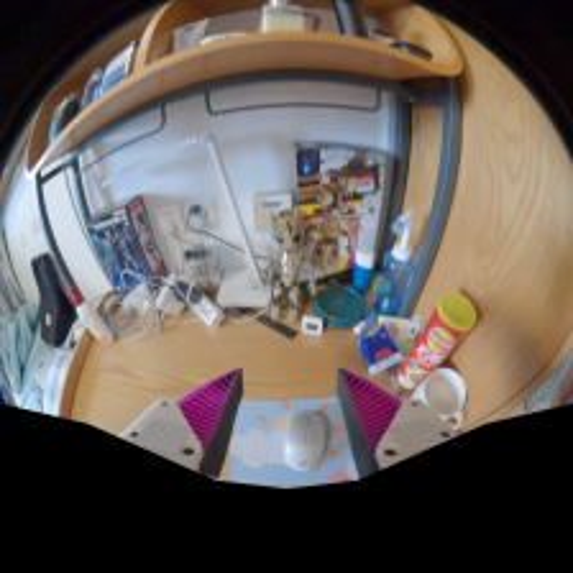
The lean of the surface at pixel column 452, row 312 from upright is 89°.
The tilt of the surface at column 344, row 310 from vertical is 86°.
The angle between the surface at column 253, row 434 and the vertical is 89°.
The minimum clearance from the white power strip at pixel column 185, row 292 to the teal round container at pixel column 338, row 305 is 21 centimetres.
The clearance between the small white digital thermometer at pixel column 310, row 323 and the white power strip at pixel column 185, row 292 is 18 centimetres.
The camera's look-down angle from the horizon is 42°.
